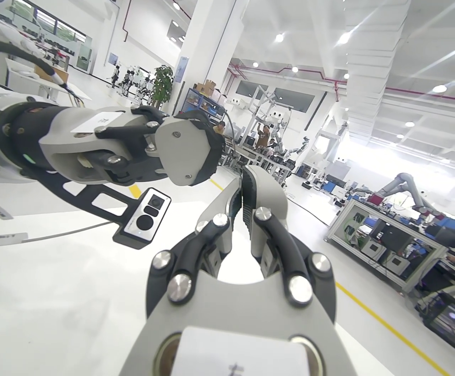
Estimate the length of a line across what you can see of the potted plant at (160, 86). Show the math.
Actual size ≈ 53.2 cm
Edge pixels: (154, 85), (171, 88)
Size in pixels = √((171 − 154)² + (88 − 85)²) = 17 px
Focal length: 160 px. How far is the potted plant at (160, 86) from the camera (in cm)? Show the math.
Depth = focal length × actual size / size in pixels = 160 × 53.2 / 17 = 500.7 cm
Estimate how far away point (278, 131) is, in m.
4.121
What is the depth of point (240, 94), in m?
7.011
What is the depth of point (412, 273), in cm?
230.9
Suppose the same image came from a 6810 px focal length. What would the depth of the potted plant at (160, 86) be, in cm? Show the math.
Depth = focal length × actual size / size in pixels = 6810 × 53.2 / 17 = 21311.3 cm
